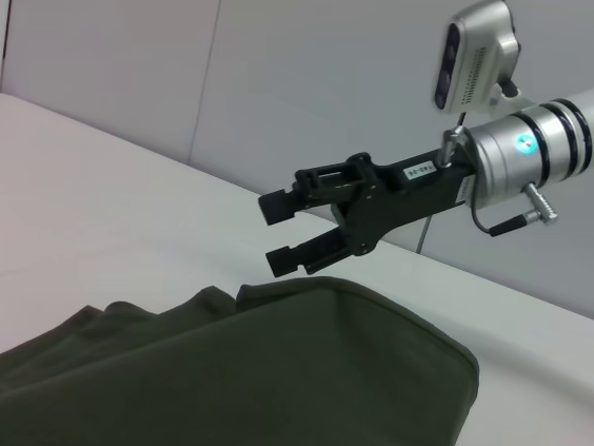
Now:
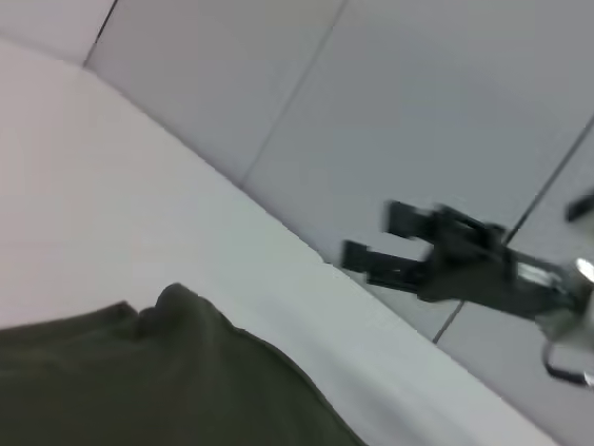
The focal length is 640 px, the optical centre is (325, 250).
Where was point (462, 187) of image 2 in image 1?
[398, 97]
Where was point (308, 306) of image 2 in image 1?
hidden
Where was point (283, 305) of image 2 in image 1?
[254, 263]
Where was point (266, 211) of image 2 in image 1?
[220, 179]
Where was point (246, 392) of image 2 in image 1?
[231, 353]
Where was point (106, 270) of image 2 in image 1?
[64, 280]
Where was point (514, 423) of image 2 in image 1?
[509, 306]
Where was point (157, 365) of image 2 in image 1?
[134, 353]
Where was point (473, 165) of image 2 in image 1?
[402, 72]
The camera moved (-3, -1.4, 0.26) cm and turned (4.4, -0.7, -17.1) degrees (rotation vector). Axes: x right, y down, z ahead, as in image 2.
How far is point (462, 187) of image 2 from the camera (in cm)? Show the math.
In image 1: (398, 97)
Lens distortion: small
With the camera's turn undone = (398, 97) rotated by (-4.4, 0.7, 17.1) degrees = (439, 176)
Parallax in x = 439 - 462 = -23 px
Pixels from centre = 439 - 325 = 114 px
Depth = (focal length · move right - pixels from centre · move ahead) / parallax = (640 · (-3) - 114 · 0.26) / (-23) = (-1920 - 29.64) / (-23) = -1949.64 / (-23) = 84.8 cm
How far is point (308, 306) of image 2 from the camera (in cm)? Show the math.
In image 1: hidden, so can't triangulate
Depth ≈ 68.8 cm
